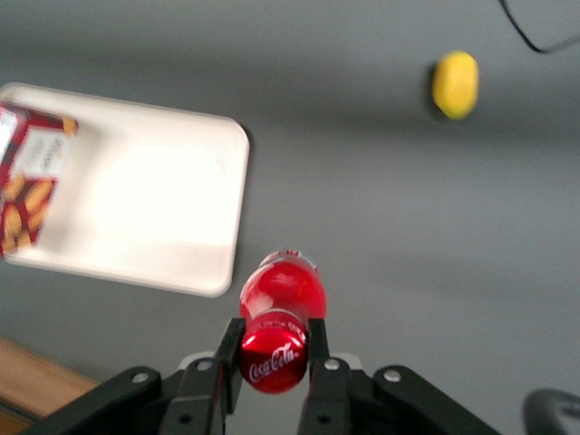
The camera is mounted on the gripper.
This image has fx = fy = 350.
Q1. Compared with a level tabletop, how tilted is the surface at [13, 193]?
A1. ~86°

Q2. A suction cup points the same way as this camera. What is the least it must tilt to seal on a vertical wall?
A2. ~83°

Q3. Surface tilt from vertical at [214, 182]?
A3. ~89°

